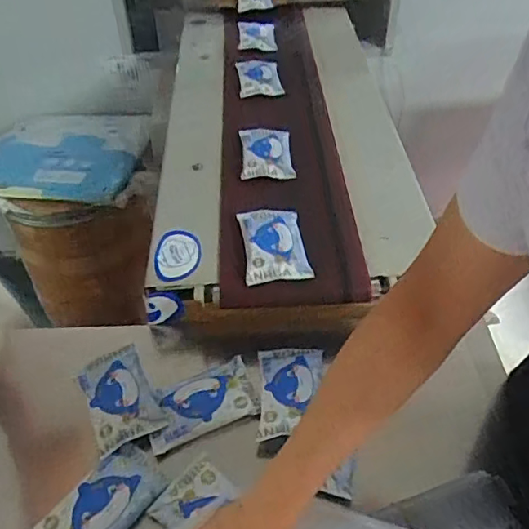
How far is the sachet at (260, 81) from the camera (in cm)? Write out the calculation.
Edges: (235, 63), (284, 94)
Physical size ~ 12.0 cm
Apparent size = sqrt((284 - 235)**2 + (94 - 63)**2) = 58 px
Focal length ~ 550 px
Distance from the camera = focal length * physical size / apparent size = 550 * 12.0 / 58 = 113.8 cm
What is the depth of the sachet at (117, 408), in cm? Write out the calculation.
Edges: (98, 358), (134, 440)
Physical size ~ 11.1 cm
Apparent size = sqrt((134 - 98)**2 + (440 - 358)**2) = 90 px
Distance from the camera = focal length * physical size / apparent size = 550 * 11.1 / 90 = 67.8 cm
